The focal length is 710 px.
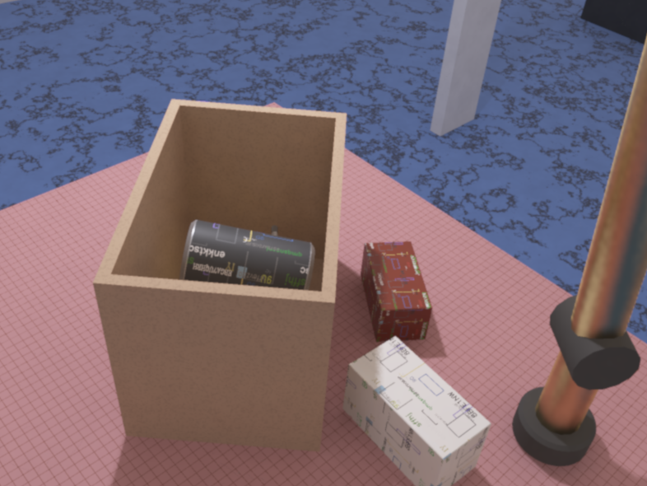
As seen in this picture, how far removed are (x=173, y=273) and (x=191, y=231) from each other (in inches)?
7.45

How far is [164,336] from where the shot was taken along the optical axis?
62.5 cm

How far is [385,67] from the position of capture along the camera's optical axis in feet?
9.269

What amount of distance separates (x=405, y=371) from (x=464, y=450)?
9.6cm

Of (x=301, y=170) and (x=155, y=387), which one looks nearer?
(x=155, y=387)

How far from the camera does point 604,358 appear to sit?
2.054 feet

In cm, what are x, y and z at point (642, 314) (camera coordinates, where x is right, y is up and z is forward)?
(84.1, -18.8, 187.2)

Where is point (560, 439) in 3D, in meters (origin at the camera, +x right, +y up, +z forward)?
(0.240, -0.198, 0.717)

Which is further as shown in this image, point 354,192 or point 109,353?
point 354,192

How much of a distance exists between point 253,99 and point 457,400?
2.041 m

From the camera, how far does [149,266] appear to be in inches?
28.49

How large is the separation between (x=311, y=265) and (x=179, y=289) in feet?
0.467

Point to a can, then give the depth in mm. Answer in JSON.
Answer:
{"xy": [245, 258], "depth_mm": 665}

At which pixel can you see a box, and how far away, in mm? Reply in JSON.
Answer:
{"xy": [395, 292], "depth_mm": 831}

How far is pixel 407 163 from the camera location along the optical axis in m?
2.332

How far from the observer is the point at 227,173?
33.90 inches

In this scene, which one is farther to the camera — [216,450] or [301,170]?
[301,170]

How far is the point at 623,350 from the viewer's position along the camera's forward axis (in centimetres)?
62.0

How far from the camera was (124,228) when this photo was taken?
0.638 metres
